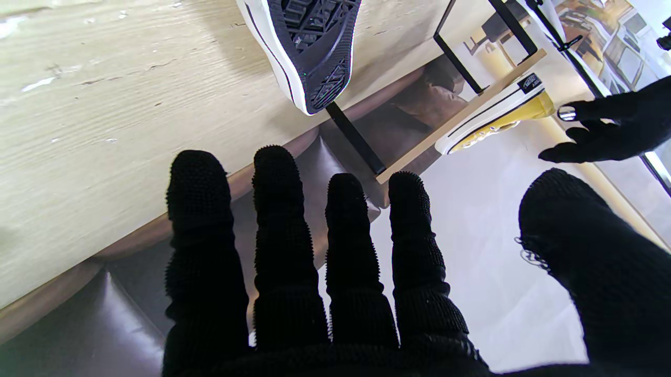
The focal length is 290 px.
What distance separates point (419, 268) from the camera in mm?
104

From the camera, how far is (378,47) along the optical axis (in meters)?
0.443

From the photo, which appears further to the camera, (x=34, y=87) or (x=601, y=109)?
(x=601, y=109)

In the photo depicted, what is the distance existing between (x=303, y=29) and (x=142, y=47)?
0.319 feet

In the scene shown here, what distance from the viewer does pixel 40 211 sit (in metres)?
0.229

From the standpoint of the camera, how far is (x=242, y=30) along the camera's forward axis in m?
0.214

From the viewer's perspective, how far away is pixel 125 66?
0.171 metres

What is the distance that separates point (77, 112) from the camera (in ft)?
0.573

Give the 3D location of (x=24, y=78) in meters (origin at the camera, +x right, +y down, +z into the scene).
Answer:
(-0.156, -0.053, 0.137)

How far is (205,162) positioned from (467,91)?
0.822m

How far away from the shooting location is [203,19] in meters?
0.181

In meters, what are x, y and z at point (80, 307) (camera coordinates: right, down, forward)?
(-0.345, 0.161, 0.372)

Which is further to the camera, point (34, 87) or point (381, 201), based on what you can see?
point (381, 201)

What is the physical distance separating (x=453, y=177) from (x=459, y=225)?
0.364 ft

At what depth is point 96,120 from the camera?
0.191m

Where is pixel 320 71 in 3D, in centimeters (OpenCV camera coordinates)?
(-1.6, -8.6, 21.6)

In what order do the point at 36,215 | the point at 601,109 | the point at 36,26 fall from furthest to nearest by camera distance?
the point at 601,109, the point at 36,215, the point at 36,26

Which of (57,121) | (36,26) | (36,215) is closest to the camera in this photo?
(36,26)

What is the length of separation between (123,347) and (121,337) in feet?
0.045

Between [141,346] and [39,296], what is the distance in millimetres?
136

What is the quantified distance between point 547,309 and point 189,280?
0.728m

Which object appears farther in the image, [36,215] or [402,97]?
[402,97]

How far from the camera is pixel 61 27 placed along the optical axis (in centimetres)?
13.0
